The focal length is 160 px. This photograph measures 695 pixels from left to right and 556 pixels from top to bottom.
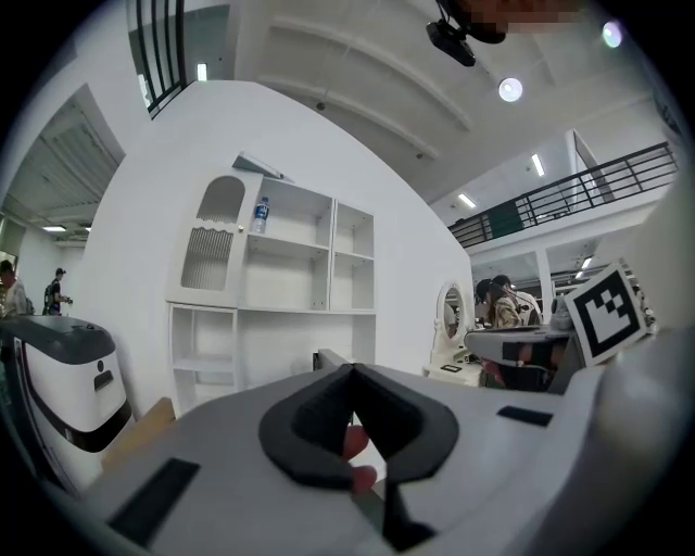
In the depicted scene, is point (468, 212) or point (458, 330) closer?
point (458, 330)

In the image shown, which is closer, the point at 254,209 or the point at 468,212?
the point at 254,209

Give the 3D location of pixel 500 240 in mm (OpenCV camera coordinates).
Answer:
(3181, -849, 2700)

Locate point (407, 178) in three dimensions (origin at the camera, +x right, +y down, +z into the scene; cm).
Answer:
(151.7, -267.7, 376.0)

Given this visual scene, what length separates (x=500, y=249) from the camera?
277.3 cm

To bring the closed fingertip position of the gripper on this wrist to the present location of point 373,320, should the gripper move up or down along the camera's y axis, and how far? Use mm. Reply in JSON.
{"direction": "down", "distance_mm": 178}

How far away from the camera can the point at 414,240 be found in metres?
1.48

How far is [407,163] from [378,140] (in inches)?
38.89

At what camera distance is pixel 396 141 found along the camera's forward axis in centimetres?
327.4

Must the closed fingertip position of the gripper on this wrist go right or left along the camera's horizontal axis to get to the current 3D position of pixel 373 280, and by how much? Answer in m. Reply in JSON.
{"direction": "right", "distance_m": 0.125}

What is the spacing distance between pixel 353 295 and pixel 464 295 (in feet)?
5.06

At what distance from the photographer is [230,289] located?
54.9cm

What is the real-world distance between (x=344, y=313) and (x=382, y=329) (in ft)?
1.56

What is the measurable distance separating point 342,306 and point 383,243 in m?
0.60

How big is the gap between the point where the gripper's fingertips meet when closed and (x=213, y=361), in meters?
0.81

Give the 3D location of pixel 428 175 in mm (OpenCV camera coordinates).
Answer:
(2273, -3052, 4000)

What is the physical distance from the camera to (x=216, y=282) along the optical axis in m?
0.53

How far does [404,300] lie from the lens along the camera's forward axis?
1295 millimetres

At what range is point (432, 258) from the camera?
62.70 inches

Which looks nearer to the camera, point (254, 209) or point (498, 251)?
point (254, 209)

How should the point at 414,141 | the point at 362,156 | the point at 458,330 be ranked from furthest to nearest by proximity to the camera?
the point at 414,141 > the point at 458,330 > the point at 362,156

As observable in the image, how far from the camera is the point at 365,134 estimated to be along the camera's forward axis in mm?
2932

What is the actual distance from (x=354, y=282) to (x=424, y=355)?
3.206 feet

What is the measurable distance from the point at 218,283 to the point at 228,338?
1.126 ft

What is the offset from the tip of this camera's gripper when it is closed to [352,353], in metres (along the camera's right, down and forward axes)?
(0.009, 0.440, 0.939)

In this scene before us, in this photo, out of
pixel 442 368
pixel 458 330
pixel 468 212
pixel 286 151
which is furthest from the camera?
pixel 468 212

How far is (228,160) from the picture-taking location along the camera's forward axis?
0.77 m
